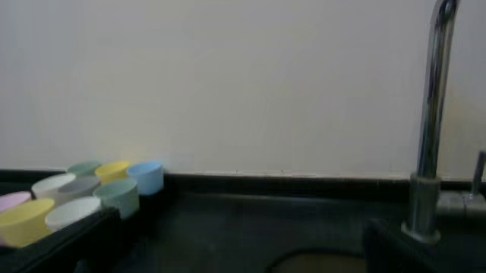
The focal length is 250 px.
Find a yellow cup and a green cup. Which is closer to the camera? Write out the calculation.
Yellow cup: pixel (110, 173), depth ~ 55.6 cm
Green cup: pixel (83, 169), depth ~ 62.3 cm
Compare the depths: 55.6 < 62.3
Answer: yellow cup
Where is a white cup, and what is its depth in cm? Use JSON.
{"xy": [78, 208], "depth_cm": 41.8}
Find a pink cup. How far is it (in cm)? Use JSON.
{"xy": [14, 199], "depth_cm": 47.9}
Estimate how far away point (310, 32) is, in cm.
44.9
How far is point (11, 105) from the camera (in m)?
0.71
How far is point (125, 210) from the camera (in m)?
0.45
